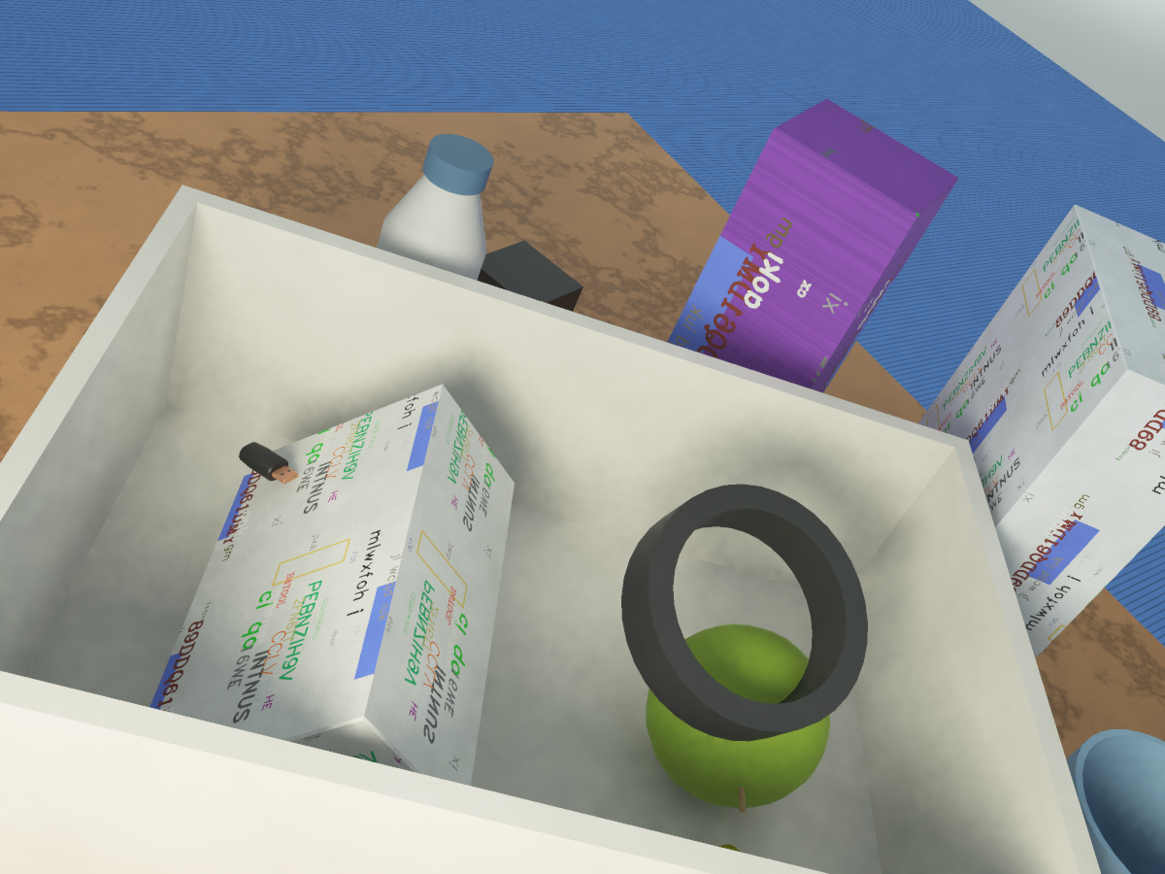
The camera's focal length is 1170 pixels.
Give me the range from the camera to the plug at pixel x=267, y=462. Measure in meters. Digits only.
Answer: 0.469
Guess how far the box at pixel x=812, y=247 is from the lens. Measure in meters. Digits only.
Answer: 0.571
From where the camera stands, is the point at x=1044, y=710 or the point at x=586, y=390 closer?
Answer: point at x=1044, y=710
